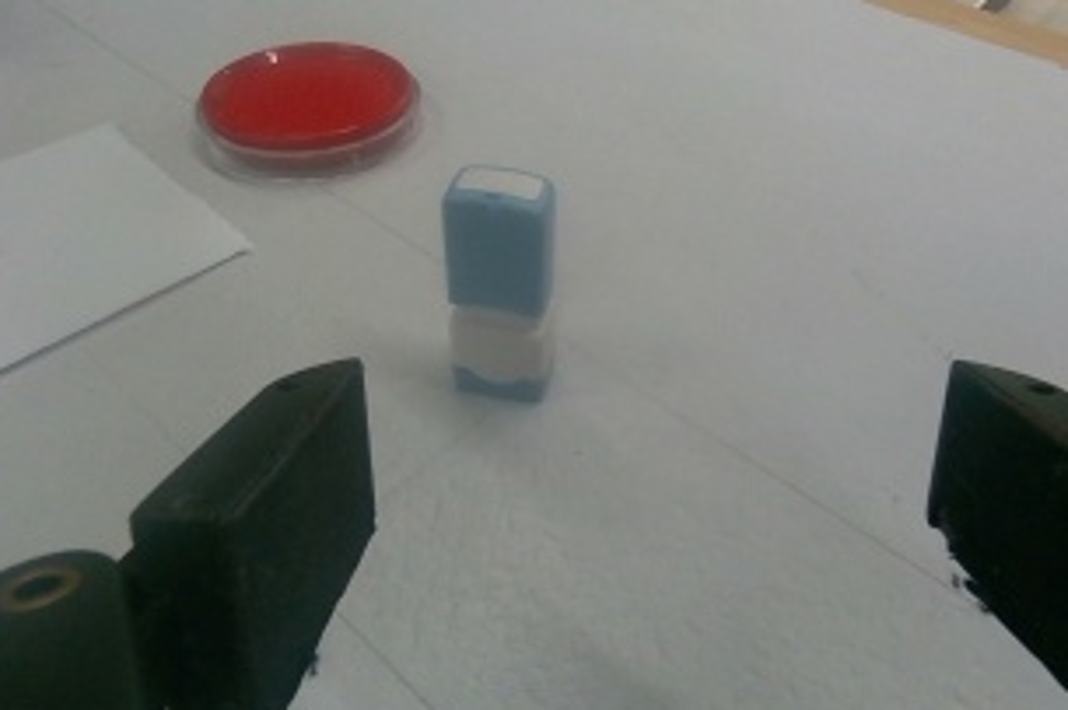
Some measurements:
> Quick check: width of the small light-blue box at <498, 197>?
0.9 inches
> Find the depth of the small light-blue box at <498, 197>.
6.3 inches
